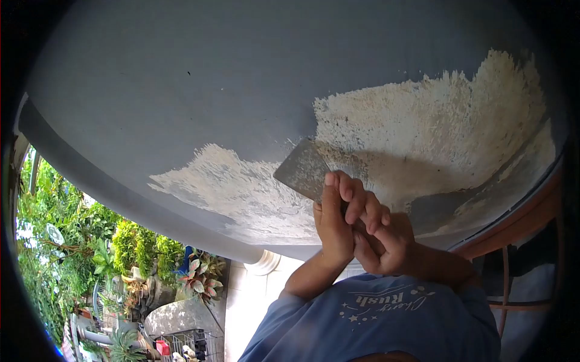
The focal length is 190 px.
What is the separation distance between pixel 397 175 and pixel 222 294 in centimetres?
216.5

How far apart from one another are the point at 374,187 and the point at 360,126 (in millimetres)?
148

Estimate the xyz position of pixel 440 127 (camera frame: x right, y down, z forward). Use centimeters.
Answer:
(17.3, -6.9, 15.6)

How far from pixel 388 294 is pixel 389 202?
0.181 m

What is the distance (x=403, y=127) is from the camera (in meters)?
0.171

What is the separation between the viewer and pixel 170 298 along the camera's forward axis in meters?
2.302

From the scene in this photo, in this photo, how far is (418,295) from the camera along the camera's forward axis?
0.192 metres

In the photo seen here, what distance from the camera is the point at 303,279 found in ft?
1.009

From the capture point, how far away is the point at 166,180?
0.329 meters

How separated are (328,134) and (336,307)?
0.816 ft

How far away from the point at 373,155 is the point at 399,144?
3.9 centimetres

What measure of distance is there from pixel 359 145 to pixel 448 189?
9.40 inches

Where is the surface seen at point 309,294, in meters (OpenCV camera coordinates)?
(0.033, 0.201, 0.302)

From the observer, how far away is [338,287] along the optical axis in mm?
296

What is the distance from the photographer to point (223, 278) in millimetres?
1900

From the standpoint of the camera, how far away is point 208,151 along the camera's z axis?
0.785ft

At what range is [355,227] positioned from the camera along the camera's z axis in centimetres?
19.9

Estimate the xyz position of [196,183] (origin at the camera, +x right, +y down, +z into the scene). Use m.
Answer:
(-0.189, -0.006, 0.332)
